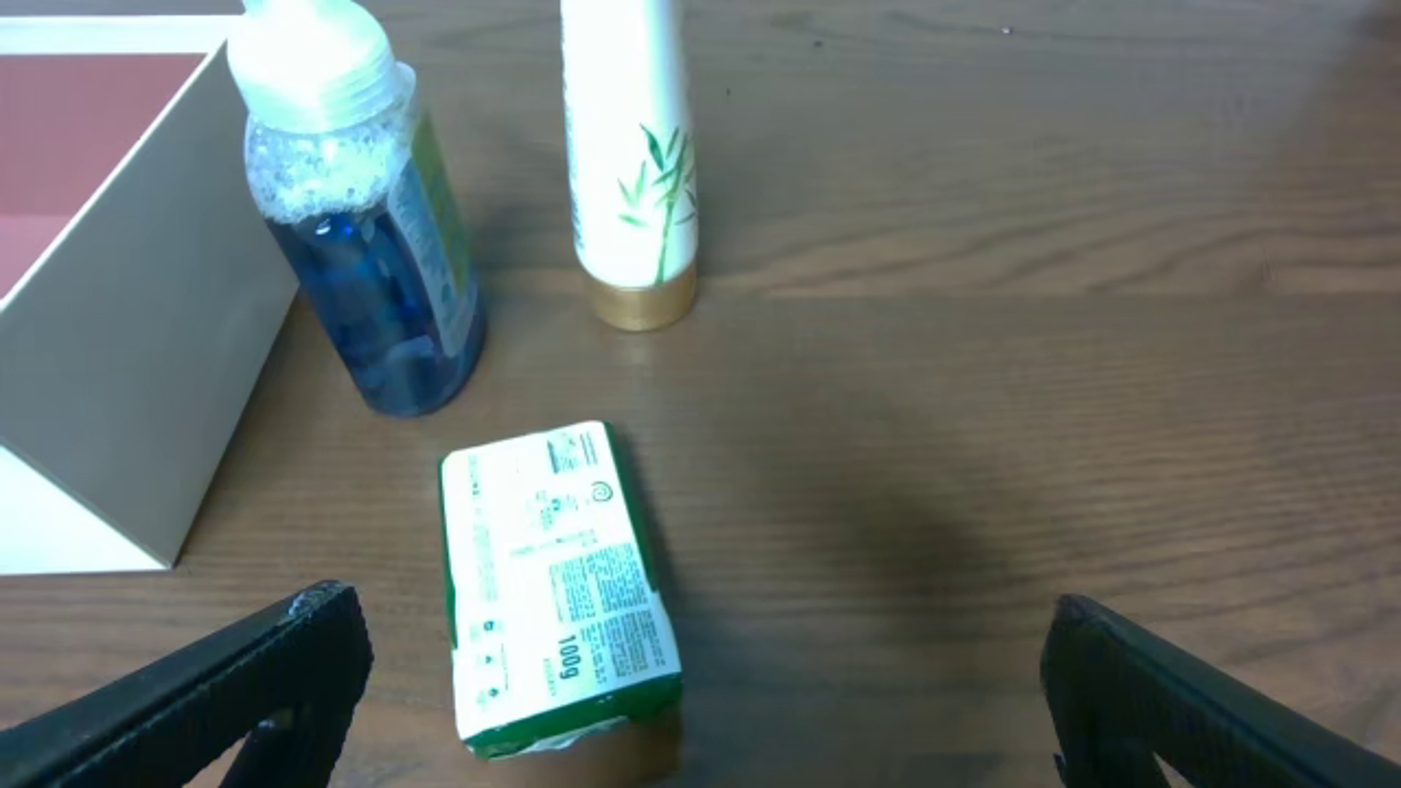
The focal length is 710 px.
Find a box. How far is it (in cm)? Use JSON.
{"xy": [147, 283], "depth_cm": 21.1}
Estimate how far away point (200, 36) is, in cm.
27.8
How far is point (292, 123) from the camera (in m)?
0.187
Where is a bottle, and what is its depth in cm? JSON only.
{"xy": [342, 160], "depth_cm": 19.5}
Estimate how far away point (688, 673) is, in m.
0.208
